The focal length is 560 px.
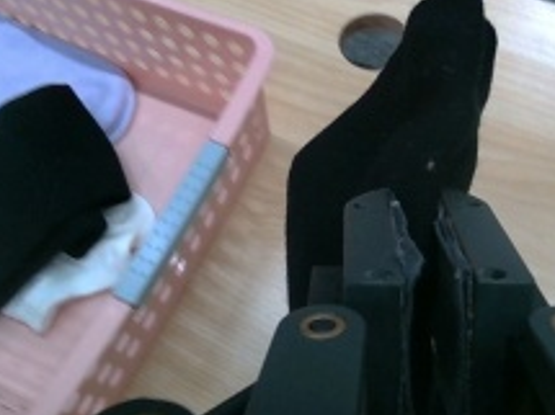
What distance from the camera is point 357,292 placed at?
0.251 feet

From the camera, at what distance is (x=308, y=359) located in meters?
0.07

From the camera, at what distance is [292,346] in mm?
67

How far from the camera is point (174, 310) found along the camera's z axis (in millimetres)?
316

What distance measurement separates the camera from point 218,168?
0.847 feet

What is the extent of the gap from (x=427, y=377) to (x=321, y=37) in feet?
1.06

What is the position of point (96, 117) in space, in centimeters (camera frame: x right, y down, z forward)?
(-10.8, -5.5, 36.1)

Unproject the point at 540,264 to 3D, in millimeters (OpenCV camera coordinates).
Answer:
(147, 32, 297)

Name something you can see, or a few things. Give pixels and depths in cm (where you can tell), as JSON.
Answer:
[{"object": "basket", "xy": [210, 63], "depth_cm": 31.9}, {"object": "black sock", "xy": [403, 145]}]

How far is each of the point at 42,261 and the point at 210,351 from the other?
0.326ft

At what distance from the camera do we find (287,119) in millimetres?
356

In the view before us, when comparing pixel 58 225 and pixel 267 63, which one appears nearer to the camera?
pixel 267 63

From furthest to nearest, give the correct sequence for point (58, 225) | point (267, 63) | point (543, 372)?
point (58, 225) → point (267, 63) → point (543, 372)

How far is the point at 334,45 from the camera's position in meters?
0.38

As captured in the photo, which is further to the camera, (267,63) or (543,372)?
(267,63)

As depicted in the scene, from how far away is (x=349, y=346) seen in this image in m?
0.07

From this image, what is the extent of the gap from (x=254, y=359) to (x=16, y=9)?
0.869 feet
